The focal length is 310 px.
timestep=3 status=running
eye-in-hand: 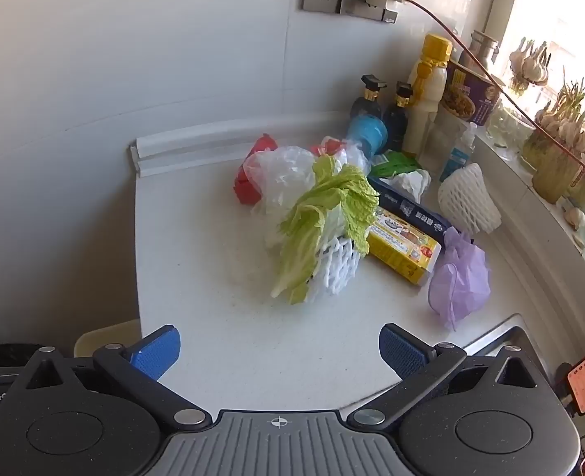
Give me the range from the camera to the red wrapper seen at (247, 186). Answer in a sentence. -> It's about 420 millimeters away.
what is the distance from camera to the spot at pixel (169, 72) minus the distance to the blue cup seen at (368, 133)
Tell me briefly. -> Just about -77 millimeters.
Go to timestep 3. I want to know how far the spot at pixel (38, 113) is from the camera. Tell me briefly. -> Looks like 323 millimeters.
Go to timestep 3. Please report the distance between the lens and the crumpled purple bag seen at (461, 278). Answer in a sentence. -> The crumpled purple bag seen at (461, 278) sits about 343 millimeters away.
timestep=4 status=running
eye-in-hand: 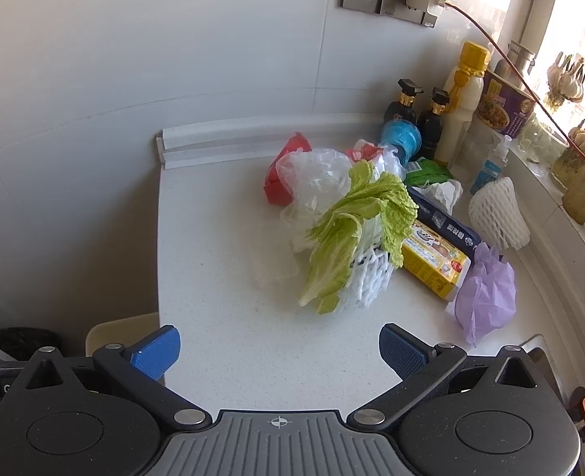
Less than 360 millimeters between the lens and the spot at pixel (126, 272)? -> No.
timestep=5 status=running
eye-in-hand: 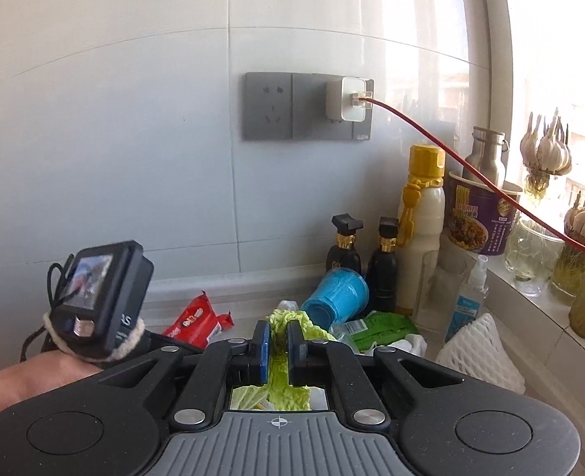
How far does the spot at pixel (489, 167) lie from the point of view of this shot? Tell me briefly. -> About 398 millimeters from the camera.
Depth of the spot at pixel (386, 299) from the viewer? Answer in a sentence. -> The depth is 421 millimeters.
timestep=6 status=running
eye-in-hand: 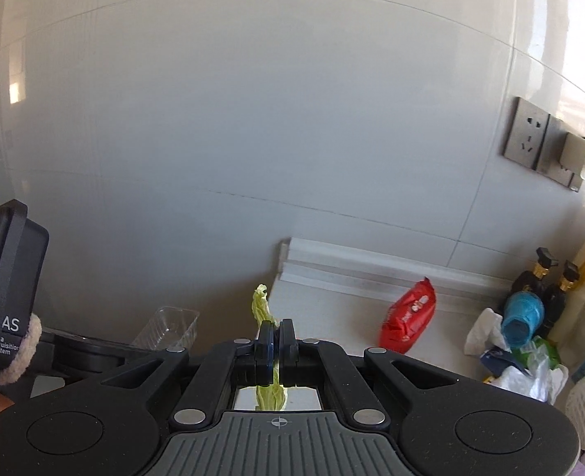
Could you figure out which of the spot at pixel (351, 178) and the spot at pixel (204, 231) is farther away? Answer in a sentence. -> I think the spot at pixel (204, 231).
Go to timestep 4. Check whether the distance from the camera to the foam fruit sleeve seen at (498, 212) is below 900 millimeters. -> Yes.
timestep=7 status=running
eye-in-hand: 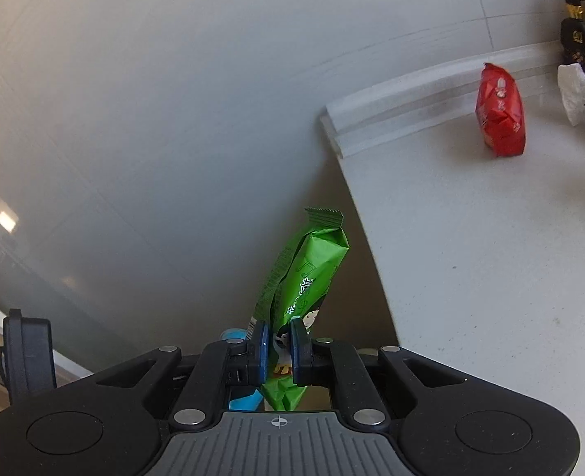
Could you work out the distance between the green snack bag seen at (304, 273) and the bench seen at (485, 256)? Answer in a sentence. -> It comes to 166 millimeters.
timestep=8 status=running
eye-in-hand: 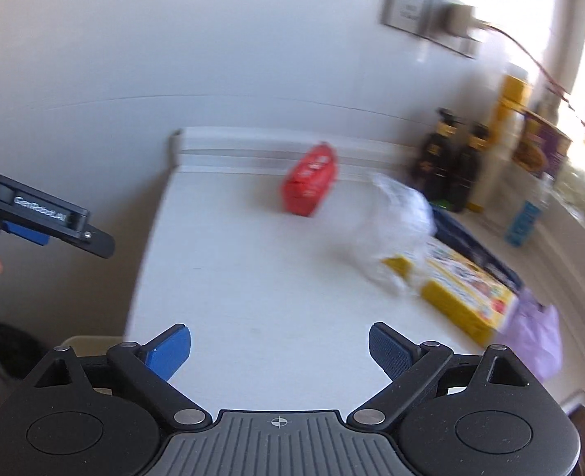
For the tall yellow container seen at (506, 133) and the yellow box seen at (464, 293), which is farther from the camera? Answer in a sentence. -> The farther one is the tall yellow container.
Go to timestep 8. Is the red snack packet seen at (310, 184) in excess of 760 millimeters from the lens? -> No.
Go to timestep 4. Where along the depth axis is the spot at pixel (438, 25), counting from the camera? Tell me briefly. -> 396 millimeters, roughly.
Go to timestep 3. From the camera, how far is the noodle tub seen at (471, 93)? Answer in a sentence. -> The depth is 469 millimeters.
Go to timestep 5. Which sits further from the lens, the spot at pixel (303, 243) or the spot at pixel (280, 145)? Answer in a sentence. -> My answer is the spot at pixel (303, 243).
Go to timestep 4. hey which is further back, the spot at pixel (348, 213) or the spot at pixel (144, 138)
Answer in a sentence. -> The spot at pixel (144, 138) is further.
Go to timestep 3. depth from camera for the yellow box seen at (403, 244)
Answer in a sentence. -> It's 392 millimeters away.
